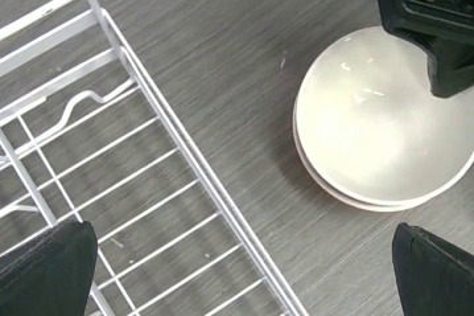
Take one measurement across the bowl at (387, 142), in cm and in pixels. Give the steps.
Physical size ≈ 11.4 cm
Edge pixels: (308, 72), (462, 174)
Apparent size = √((462 − 308)² + (174 − 72)²) = 185 px
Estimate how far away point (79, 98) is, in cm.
37.1
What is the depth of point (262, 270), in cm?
36.8
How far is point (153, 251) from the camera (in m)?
0.381
